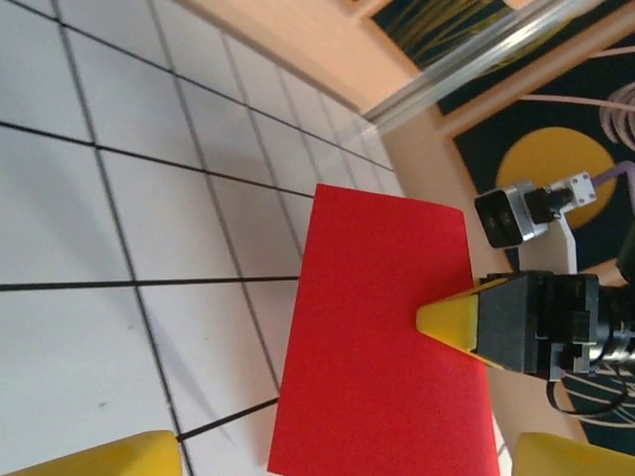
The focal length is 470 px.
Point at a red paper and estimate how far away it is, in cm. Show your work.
Position in the image: (385, 417)
Endpoints: (291, 334), (483, 367)
Size in pixels = √((483 - 291)² + (367 - 334)²) = 195 px
Real size ≈ 12.1 cm
Distance = focal length · real size / size in pixels = 470 · 12.1 / 195 = 29.2 cm
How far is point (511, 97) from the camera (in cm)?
80.2
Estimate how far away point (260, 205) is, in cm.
44.6
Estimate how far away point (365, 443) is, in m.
0.28
